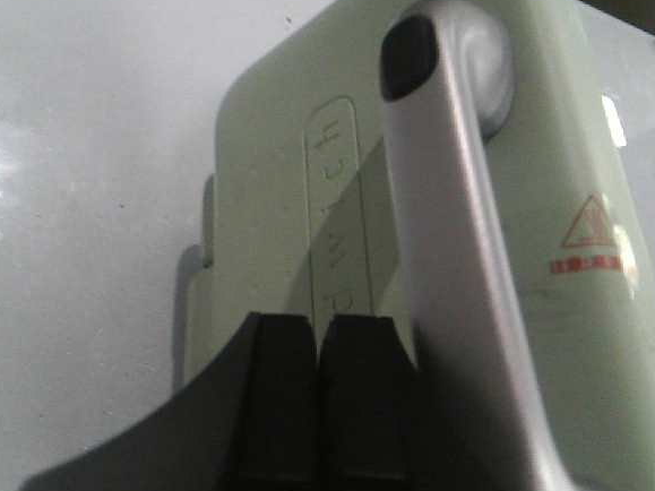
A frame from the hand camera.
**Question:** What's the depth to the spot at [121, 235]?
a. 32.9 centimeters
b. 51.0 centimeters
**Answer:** a. 32.9 centimeters

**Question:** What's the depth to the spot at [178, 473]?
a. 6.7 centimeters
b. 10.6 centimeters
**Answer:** a. 6.7 centimeters

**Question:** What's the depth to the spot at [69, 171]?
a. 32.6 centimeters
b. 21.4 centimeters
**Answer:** a. 32.6 centimeters

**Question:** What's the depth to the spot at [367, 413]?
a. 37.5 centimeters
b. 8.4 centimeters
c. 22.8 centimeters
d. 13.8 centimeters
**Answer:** b. 8.4 centimeters

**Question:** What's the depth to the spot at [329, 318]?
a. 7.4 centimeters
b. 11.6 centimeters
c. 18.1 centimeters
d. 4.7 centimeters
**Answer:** c. 18.1 centimeters

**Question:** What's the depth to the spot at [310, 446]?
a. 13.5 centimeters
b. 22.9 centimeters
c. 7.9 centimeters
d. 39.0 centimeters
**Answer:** c. 7.9 centimeters

